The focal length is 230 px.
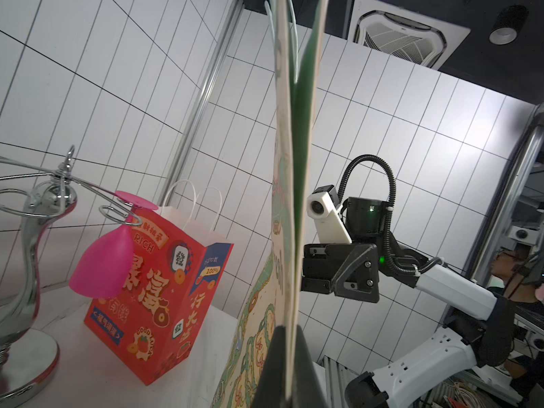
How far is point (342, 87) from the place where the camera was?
0.73 m

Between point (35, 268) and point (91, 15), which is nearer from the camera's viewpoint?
point (35, 268)

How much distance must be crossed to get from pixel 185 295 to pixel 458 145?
81.9cm

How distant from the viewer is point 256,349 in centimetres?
8.0

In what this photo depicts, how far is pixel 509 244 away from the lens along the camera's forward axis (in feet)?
2.04

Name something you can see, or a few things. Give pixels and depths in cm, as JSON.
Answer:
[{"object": "red printed bag", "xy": [154, 283], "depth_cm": 45.2}]

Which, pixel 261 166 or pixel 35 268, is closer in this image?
pixel 35 268

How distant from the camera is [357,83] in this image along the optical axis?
72.1 cm

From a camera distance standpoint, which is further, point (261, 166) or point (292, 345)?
point (261, 166)

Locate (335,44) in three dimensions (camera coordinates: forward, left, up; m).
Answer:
(0.737, -0.207, 0.484)

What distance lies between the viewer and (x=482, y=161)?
2.147ft

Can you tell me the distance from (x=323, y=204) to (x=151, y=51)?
23.13 inches

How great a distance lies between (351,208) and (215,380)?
44.3 cm

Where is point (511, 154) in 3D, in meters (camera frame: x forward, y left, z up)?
(0.642, -0.696, 0.135)

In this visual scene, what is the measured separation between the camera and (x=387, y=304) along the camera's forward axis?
0.72 m

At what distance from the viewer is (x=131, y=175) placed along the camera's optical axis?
672 mm

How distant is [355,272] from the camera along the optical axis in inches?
11.06

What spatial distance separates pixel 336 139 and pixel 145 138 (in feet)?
1.89
